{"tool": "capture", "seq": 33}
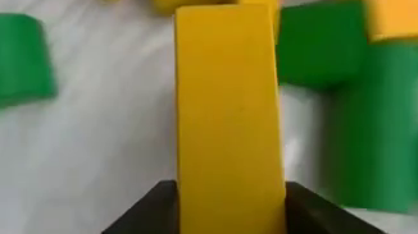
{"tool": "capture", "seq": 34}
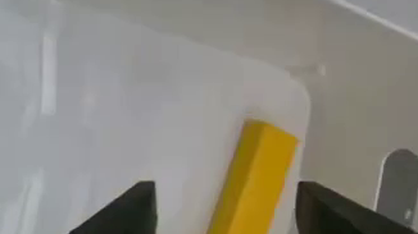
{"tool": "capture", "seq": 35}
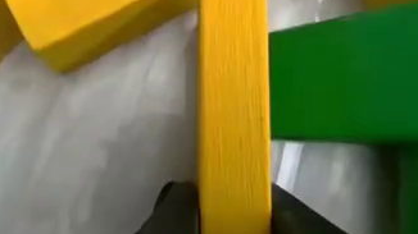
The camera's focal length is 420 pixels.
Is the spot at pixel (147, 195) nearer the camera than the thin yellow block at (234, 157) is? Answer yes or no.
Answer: no
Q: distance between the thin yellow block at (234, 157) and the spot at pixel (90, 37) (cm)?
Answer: about 4.4 cm
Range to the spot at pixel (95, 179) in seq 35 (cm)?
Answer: about 10.7 cm
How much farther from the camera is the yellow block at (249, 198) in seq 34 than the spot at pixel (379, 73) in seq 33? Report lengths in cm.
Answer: 5.0 cm
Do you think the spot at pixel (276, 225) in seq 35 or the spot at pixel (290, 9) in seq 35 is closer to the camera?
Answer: the spot at pixel (276, 225) in seq 35
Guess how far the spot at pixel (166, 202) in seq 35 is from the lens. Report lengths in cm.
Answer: about 8.9 cm
